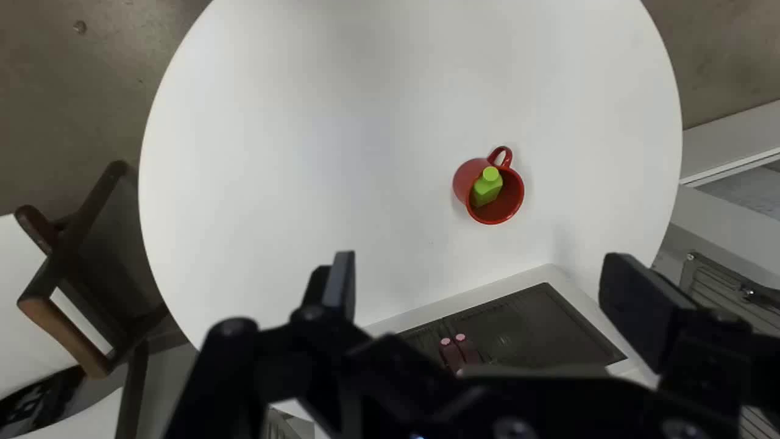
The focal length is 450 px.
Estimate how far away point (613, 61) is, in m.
0.675
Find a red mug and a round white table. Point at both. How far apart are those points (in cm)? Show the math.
Red mug: at (512, 198), depth: about 66.3 cm
Round white table: at (304, 152), depth: about 65.0 cm
Offset across the image: about 31.3 cm
Depth offset = 66.3 - 65.0 = 1.3 cm
Distance = sqrt(offset across the image^2 + depth offset^2) = sqrt(31.3^2 + 1.3^2) = 31.3 cm
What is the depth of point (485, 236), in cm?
75.3
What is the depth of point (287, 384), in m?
0.115
